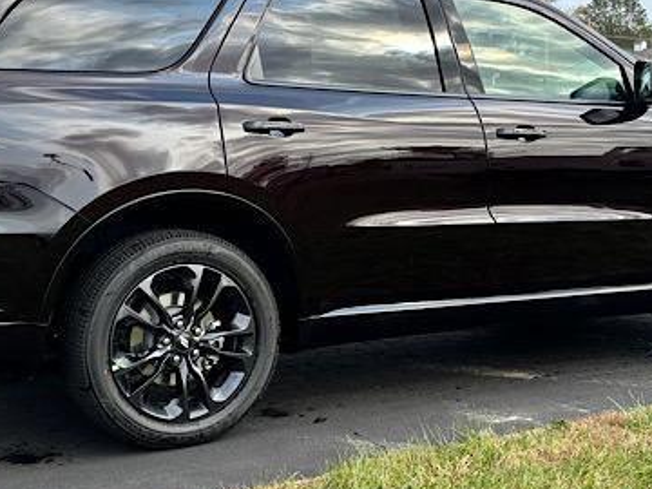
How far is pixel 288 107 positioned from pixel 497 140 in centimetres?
94

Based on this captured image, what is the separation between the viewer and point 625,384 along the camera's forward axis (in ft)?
16.8

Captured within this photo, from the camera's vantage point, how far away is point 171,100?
410 cm

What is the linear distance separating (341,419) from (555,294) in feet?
3.61

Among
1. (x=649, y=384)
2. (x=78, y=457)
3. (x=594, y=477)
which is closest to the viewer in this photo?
(x=594, y=477)

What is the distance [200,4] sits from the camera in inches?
171

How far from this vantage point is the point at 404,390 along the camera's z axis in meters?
5.10

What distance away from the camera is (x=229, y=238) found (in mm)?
4339

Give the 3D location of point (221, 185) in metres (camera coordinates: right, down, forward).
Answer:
(-0.37, -0.21, 4.12)

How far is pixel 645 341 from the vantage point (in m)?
6.11

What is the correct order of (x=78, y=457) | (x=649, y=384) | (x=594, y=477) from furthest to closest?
1. (x=649, y=384)
2. (x=78, y=457)
3. (x=594, y=477)

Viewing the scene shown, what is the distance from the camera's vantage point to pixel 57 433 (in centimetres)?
450

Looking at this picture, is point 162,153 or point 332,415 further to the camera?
point 332,415

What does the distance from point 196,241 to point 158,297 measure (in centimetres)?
24

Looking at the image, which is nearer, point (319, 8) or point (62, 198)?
point (62, 198)

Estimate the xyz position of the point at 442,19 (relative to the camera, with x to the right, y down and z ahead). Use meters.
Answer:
(0.49, -0.95, 4.84)

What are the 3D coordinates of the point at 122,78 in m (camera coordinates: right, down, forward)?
(-0.73, -0.59, 4.10)

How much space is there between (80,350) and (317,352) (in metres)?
2.11

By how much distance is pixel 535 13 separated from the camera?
5.09m

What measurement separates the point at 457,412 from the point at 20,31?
225 cm

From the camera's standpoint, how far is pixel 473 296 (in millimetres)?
4787

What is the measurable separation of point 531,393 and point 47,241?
224 centimetres
